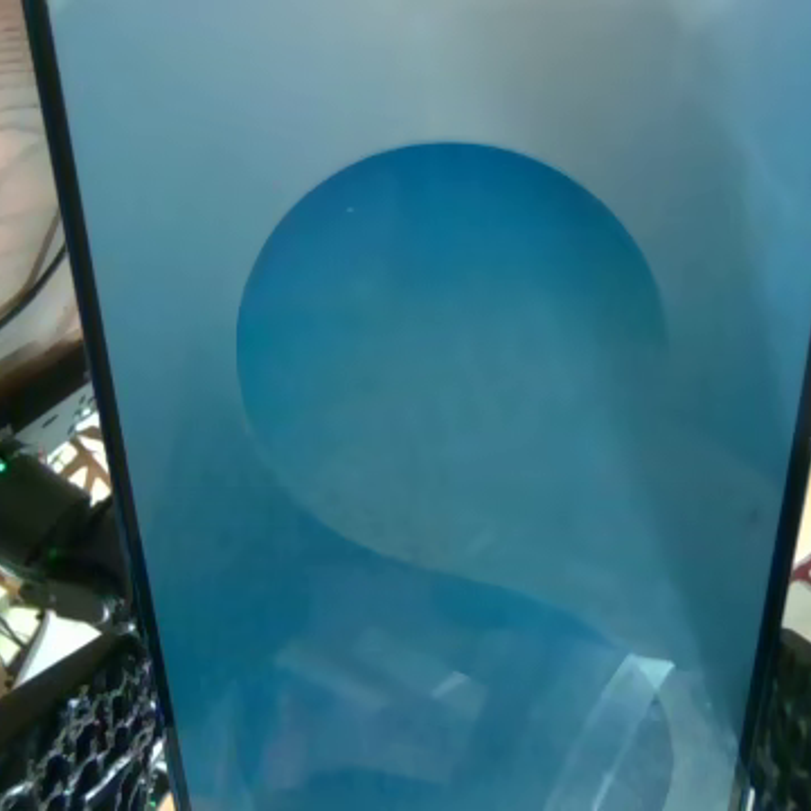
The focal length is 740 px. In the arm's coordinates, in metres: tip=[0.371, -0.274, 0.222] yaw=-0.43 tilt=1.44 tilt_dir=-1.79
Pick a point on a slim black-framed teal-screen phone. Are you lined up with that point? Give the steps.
Slim black-framed teal-screen phone: pixel (460, 221)
Spot straight below the gripper: (450, 665)
Offset right in the picture ≈ 0.046 m
Offset up in the picture ≈ 0.011 m
Picture right, in the arm's axes = (cos(yaw), sin(yaw)) = (cos(-0.43), sin(-0.43)) = (0.909, -0.417)
Picture up, in the arm's axes = (-sin(yaw), cos(yaw)) = (0.417, 0.909)
Move = offset right × picture right + offset up × picture up = 0.046 × (0.909, -0.417) + 0.011 × (0.417, 0.909) = (0.046, -0.009) m
Goal = tip + move = (0.371, -0.274) + (0.046, -0.009) = (0.417, -0.283) m
Distance to move = √(0.046² + (-0.009)²) = 0.047 m
Lined up (within 0.02 m)? 0.047 ≥ 0.02, so no
